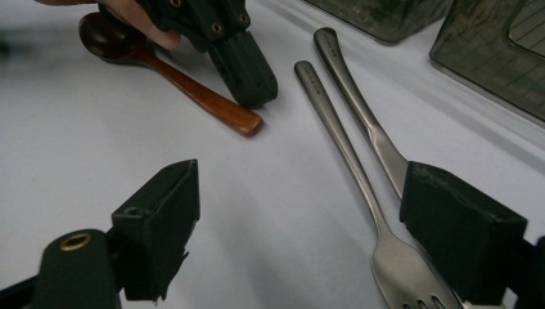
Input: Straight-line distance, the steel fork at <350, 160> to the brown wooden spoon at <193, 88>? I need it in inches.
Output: 4.4 inches
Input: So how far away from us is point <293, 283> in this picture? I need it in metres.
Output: 0.114 metres
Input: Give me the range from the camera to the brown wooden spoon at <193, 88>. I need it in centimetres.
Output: 18.5 centimetres
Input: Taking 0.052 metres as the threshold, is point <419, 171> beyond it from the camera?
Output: Yes
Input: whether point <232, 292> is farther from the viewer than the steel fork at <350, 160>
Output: No
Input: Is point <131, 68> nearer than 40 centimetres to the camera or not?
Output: Yes
